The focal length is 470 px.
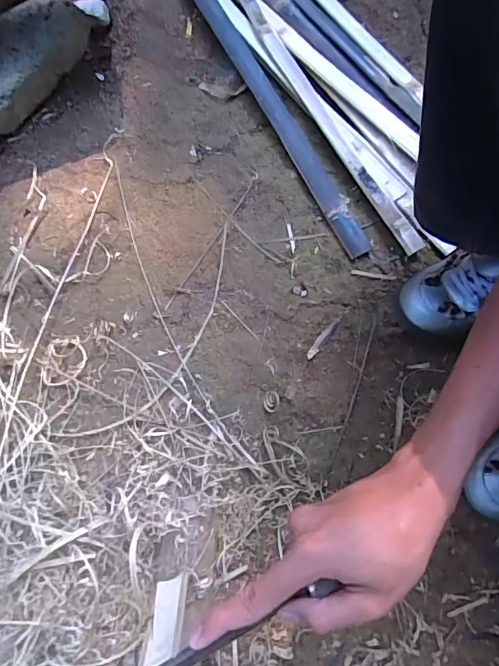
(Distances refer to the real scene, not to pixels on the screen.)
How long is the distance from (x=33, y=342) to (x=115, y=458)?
189 mm

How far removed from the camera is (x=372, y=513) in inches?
12.15

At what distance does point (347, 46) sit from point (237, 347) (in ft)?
1.606

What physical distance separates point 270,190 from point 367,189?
137 mm

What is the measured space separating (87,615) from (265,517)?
21.2 cm

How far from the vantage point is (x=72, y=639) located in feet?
1.809

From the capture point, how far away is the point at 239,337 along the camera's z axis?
62.4 cm

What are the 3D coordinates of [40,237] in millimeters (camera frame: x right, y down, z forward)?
(-286, -134, 658)

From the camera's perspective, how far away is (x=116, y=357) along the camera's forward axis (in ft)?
2.057

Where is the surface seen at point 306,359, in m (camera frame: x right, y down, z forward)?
(0.076, 0.031, 0.612)

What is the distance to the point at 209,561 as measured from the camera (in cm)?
55.6

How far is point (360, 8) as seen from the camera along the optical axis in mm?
724

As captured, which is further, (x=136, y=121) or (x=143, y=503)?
(x=136, y=121)

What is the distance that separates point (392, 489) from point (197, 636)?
0.486ft

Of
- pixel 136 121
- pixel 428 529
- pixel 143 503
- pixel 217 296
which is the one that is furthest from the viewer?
pixel 136 121

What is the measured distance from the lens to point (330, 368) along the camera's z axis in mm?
608

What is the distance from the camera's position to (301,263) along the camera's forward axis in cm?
63.8

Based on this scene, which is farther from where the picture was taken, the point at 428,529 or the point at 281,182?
the point at 281,182

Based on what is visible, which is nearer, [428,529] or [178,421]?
[428,529]

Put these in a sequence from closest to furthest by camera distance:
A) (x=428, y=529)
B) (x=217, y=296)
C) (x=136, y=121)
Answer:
(x=428, y=529), (x=217, y=296), (x=136, y=121)

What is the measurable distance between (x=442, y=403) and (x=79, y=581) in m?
0.442

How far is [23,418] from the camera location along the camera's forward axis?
609mm

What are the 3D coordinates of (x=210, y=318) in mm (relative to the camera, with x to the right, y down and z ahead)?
(-49, -22, 629)
